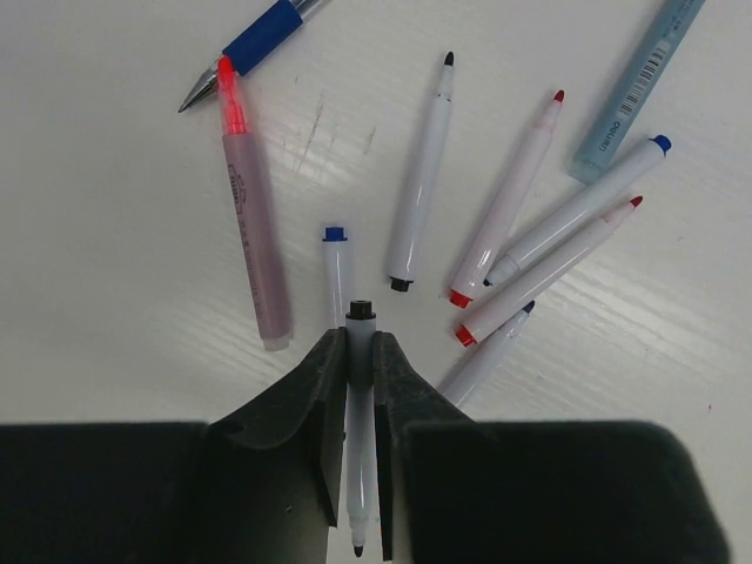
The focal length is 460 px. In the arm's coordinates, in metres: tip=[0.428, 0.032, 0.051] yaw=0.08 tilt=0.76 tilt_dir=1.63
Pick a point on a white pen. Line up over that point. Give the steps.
White pen: pixel (593, 199)
Spot straight below the gripper: (361, 338)
Error right in the picture ~ 0.088 m
Error up in the picture ~ 0.046 m
Picture right, in the arm's axes = (cos(yaw), sin(yaw)) = (cos(0.08), sin(0.08)) = (0.997, 0.080)
Picture up, in the arm's axes = (-sin(yaw), cos(yaw)) = (-0.080, 0.997)
Move = error right * picture right + error up * picture up = 0.088 * (0.997, 0.080) + 0.046 * (-0.080, 0.997) = (0.084, 0.053) m
New position = tip + move = (0.428, 0.032) + (0.084, 0.053) = (0.512, 0.085) m
Length of the move = sqrt(0.084**2 + 0.053**2) = 0.099 m
Lined up to begin with (within 0.02 m)? 0.099 >= 0.02, so no
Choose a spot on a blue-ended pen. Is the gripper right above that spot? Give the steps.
Blue-ended pen: pixel (583, 167)
Spot straight below the gripper: (361, 338)
Error right in the picture ~ 0.084 m
Error up in the picture ~ 0.058 m
Picture right, in the arm's axes = (cos(yaw), sin(yaw)) = (cos(0.08), sin(0.08)) = (0.997, 0.080)
Picture up, in the arm's axes = (-sin(yaw), cos(yaw)) = (-0.080, 0.997)
Move = error right * picture right + error up * picture up = 0.084 * (0.997, 0.080) + 0.058 * (-0.080, 0.997) = (0.079, 0.065) m
New position = tip + move = (0.428, 0.032) + (0.079, 0.065) = (0.507, 0.097) m
Length of the move = sqrt(0.079**2 + 0.065**2) = 0.102 m
Lined up (within 0.02 m)? 0.102 >= 0.02, so no
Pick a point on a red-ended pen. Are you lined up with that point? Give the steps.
Red-ended pen: pixel (249, 179)
Spot straight below the gripper: (361, 338)
Error right in the picture ~ -0.039 m
Error up in the picture ~ 0.053 m
Picture right, in the arm's axes = (cos(yaw), sin(yaw)) = (cos(0.08), sin(0.08)) = (0.997, 0.080)
Picture up, in the arm's axes = (-sin(yaw), cos(yaw)) = (-0.080, 0.997)
Move = error right * picture right + error up * picture up = -0.039 * (0.997, 0.080) + 0.053 * (-0.080, 0.997) = (-0.043, 0.050) m
New position = tip + move = (0.428, 0.032) + (-0.043, 0.050) = (0.385, 0.082) m
Length of the move = sqrt((-0.043)**2 + 0.050**2) = 0.066 m
Lined up (within 0.02 m)? 0.066 >= 0.02, so no
